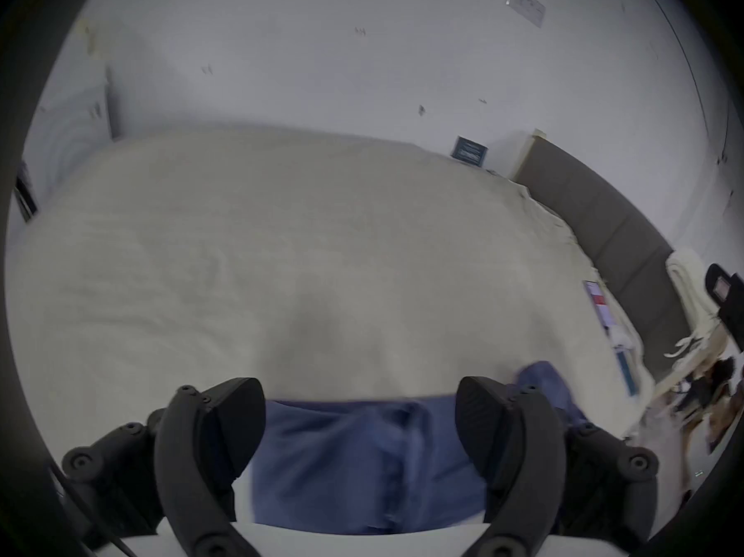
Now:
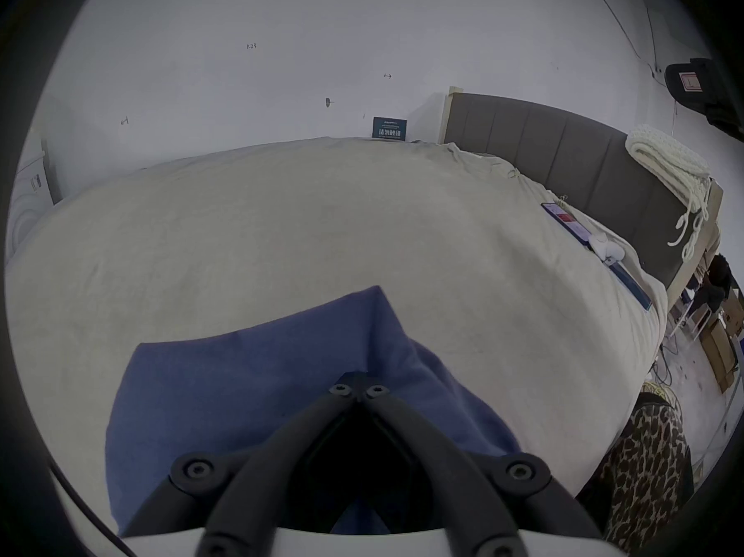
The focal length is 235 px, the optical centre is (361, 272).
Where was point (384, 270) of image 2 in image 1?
[477, 334]
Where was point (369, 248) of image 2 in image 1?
[469, 312]
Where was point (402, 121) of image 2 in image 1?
[483, 147]
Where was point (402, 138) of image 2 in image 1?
[479, 163]
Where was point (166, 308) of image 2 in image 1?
[328, 337]
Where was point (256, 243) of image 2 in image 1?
[392, 288]
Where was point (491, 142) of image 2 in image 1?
[559, 200]
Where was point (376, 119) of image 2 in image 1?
[460, 139]
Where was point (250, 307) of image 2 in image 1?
[400, 350]
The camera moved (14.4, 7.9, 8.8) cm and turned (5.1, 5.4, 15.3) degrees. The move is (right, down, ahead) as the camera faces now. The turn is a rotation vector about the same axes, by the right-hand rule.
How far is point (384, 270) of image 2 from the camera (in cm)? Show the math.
Match in image 1: (477, 334)
Lens distortion: too large to triangulate
Depth ~ 24.0 cm
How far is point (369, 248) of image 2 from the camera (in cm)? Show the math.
Match in image 1: (469, 312)
Lens distortion: too large to triangulate
Depth ~ 26.6 cm
